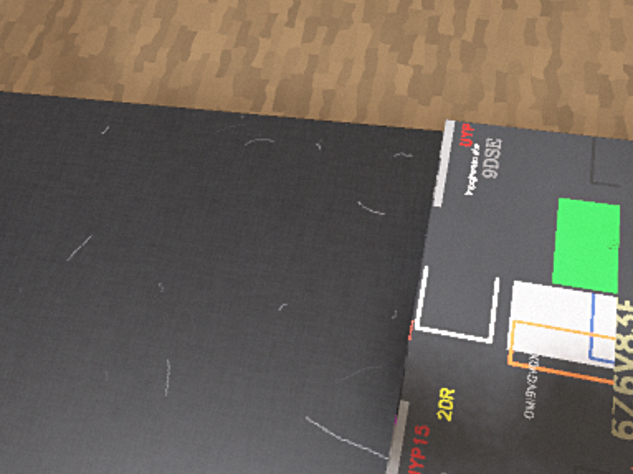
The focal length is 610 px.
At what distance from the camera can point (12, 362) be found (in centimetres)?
33.1

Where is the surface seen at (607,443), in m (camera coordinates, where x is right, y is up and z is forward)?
(0.105, -0.075, 0.223)

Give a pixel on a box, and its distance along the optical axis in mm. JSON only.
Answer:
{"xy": [589, 341], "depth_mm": 240}

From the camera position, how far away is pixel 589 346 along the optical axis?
239 mm

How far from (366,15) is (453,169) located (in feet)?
4.900

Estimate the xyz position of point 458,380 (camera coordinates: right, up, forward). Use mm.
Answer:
(55, -56, 238)

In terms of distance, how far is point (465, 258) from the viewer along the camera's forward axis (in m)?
0.260

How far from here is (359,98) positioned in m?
1.544

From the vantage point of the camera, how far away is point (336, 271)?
33.5 centimetres

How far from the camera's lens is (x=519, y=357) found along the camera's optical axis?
239 mm

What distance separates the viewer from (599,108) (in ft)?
4.792

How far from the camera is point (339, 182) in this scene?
36.0cm
